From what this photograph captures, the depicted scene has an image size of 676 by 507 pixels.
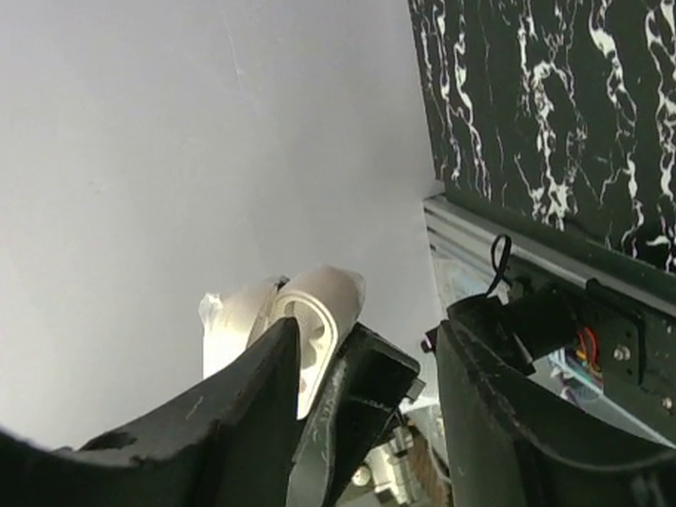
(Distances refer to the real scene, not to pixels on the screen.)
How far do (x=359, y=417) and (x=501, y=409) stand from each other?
170 mm

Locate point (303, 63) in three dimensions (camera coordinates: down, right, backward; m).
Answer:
(-0.235, -0.043, -0.720)

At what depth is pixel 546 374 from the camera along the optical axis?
0.66m

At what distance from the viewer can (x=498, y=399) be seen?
0.292 feet

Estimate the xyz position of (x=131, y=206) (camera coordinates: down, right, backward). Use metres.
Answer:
(-0.056, -0.249, -0.715)

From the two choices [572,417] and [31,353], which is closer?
[572,417]

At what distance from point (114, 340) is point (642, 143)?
0.65 m

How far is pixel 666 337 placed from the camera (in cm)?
46.0

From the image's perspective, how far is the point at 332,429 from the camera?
0.714 ft

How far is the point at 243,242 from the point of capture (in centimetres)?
77.7

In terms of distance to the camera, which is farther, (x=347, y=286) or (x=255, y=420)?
(x=347, y=286)

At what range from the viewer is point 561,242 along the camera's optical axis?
1.835 feet

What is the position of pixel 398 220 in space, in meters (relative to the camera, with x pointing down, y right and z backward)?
(-0.048, 0.087, -0.839)

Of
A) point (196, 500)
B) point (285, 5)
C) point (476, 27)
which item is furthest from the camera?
point (285, 5)

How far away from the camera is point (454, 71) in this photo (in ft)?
2.11

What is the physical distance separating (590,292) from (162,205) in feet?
1.65

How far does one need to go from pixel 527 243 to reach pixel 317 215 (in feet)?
0.97

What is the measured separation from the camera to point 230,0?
0.67 m

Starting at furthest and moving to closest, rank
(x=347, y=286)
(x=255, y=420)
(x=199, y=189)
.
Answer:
(x=199, y=189) → (x=347, y=286) → (x=255, y=420)

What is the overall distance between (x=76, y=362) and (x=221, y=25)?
0.46 metres

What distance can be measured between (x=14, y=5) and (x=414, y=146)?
49.1cm

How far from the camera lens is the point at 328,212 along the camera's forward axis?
0.80m
